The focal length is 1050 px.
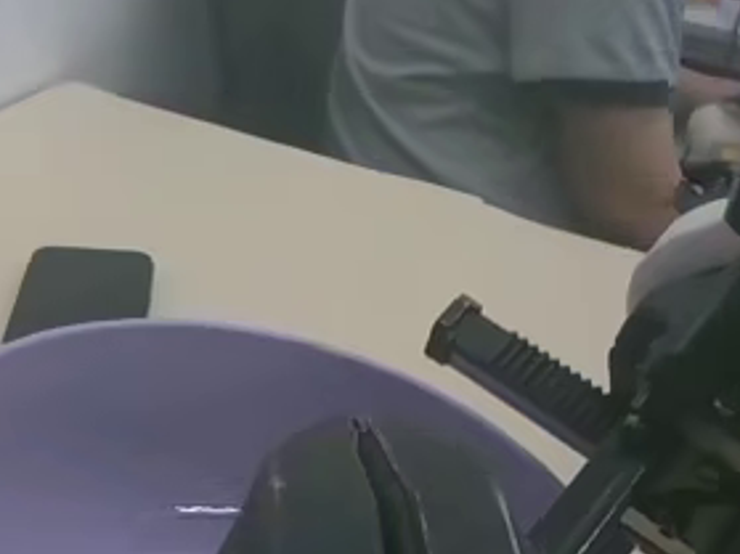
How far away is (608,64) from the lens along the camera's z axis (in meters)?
0.938

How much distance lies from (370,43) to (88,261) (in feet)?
1.642

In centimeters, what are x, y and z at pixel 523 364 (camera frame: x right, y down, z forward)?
(3.3, 1.9, 22.9)

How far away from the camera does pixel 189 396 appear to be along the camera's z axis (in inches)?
9.20

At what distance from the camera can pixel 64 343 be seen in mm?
219

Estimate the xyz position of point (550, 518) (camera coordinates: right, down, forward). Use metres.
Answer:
(0.030, 0.040, 0.173)

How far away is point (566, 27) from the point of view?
947 mm

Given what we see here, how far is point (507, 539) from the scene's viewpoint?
72 mm

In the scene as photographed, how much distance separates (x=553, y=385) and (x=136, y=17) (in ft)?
2.416

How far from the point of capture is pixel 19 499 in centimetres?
20.7

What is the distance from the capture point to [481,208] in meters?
0.767

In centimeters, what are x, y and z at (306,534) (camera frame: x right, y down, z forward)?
(-0.4, 1.7, 7.0)

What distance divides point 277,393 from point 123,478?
40 millimetres

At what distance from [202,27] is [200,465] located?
0.766 m

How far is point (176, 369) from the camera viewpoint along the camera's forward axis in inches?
9.14

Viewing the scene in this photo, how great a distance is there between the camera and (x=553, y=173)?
1014 mm
